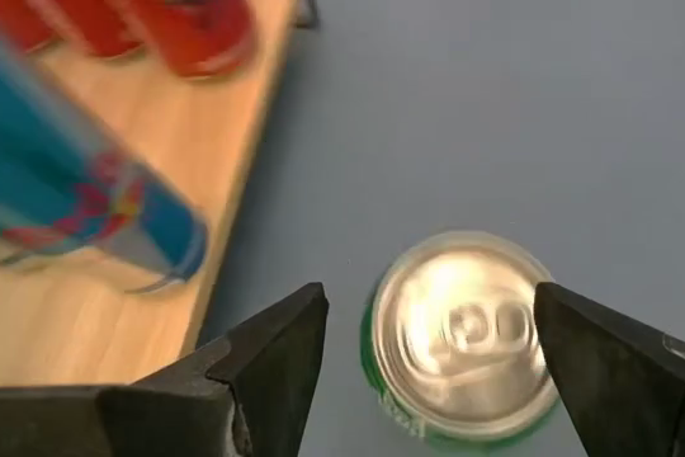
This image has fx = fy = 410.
Query: Suppose the gripper extends 10 cm forward. Do the fingertips end up beyond the point level with the red cans at <187, 32>? (Y/N)
Result: N.
Query: Looking at the red cans at <187, 32>, would the blue can at <90, 221> have to come closer to the camera or go farther from it to end up there?
Result: Farther.
Query: In the photo, which way is toward the red cans at <187, 32> for the gripper, vertically speaking?
Result: Up.
